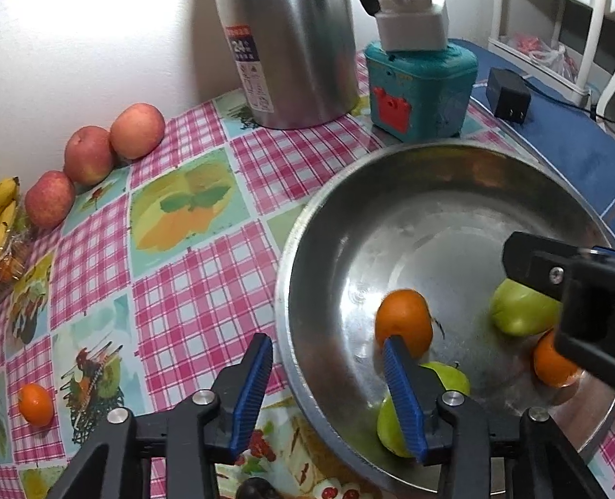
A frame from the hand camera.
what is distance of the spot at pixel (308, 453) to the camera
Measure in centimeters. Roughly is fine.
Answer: 14 cm.
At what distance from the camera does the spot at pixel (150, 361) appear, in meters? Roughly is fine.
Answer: 0.18 m.
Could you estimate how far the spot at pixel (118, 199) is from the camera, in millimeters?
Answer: 285 mm.
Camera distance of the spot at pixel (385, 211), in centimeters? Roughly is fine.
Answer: 21 cm.
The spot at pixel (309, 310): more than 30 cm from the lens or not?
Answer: Nope.
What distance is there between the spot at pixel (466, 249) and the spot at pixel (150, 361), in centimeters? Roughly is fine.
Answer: 24 cm.
